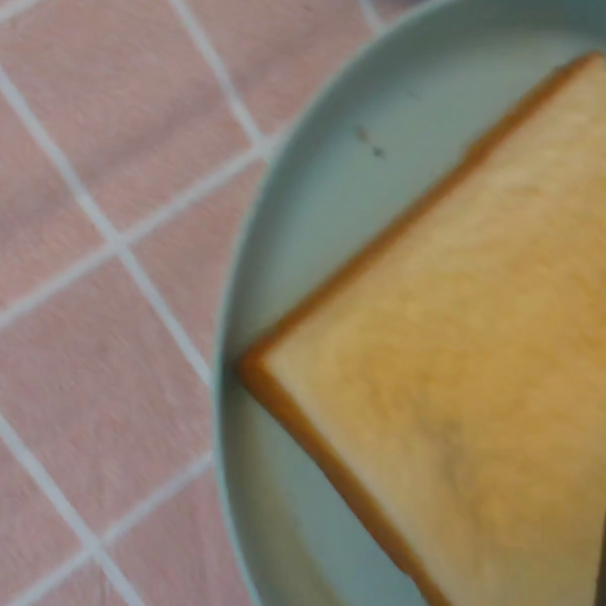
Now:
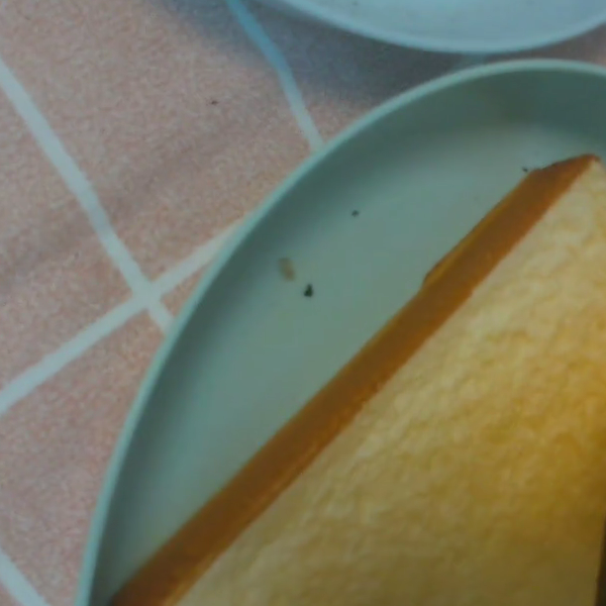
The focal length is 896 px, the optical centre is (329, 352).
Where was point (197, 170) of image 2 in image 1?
[299, 59]
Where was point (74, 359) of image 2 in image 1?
[211, 186]
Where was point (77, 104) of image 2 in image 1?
[217, 9]
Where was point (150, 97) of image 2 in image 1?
[266, 6]
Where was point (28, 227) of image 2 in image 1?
[182, 93]
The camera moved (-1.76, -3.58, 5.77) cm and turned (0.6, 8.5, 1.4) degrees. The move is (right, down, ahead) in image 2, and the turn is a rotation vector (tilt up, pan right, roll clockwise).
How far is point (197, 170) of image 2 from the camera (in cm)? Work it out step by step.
In image 1: (299, 59)
Lens distortion: small
Corrected for the turn = (299, 59) rotated by (-0.6, -8.5, -1.4) degrees = (157, 67)
Disparity in y = 67 - 170 = -103 px
Pixels from centre = 67 - 352 = -285 px
Depth = (focal length · move down - pixels from centre · move ahead) / disparity = (896 · (-3.58) - (-285) · 5.77) / (-103) = (-3207.68 - (-1644.45)) / (-103) = -1563.23 / (-103) = 15.2 cm
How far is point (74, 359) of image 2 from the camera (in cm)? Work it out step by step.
In image 1: (211, 186)
Lens distortion: small
Corrected for the turn = (211, 186) rotated by (-0.6, -8.5, -1.4) degrees = (68, 195)
Disparity in y = 195 - 359 = -164 px
Pixels from centre = 195 - 352 = -157 px
Depth = (focal length · move down - pixels from centre · move ahead) / disparity = (896 · (-3.58) - (-157) · 5.77) / (-164) = (-3207.68 - (-905.89)) / (-164) = -2301.79 / (-164) = 14.0 cm
